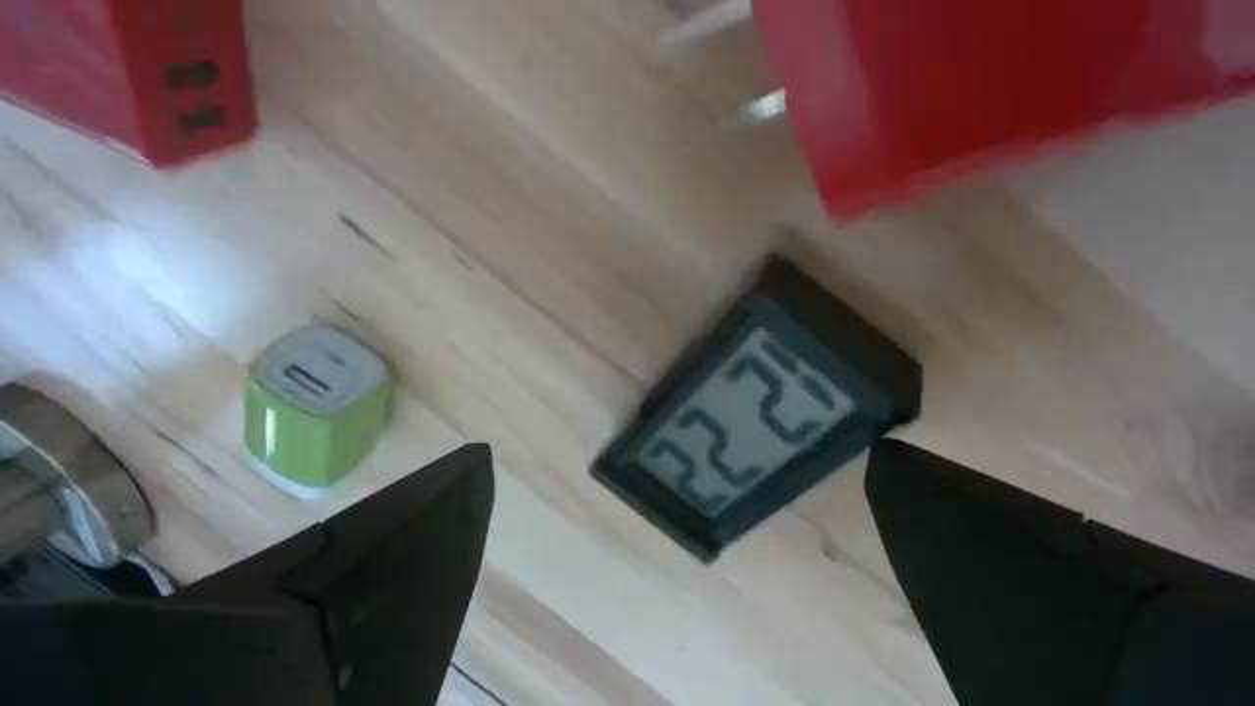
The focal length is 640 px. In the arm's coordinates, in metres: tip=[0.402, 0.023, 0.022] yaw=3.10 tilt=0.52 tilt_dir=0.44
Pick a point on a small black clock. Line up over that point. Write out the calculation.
Small black clock: at (791, 385)
Where the gripper would land: (724, 415)
Offset right in the picture: about 0.012 m
Offset up in the picture: about 0.010 m
Picture right, in the arm's axes = (cos(yaw), sin(yaw)) = (cos(3.10), sin(3.10)) = (-0.999, 0.042)
Picture up, in the arm's axes = (-sin(yaw), cos(yaw)) = (-0.042, -0.999)
Move = offset right * picture right + offset up * picture up = 0.012 * (-0.999, 0.042) + 0.010 * (-0.042, -0.999) = (-0.012, -0.009) m
Goal = tip + move = (0.402, 0.023) + (-0.012, -0.009) = (0.390, 0.014) m
Distance to move = sqrt((-0.012)^2 + (-0.009)^2) = 0.015 m
Lined up to begin with (within 0.02 m)? 0.015 < 0.02, so yes
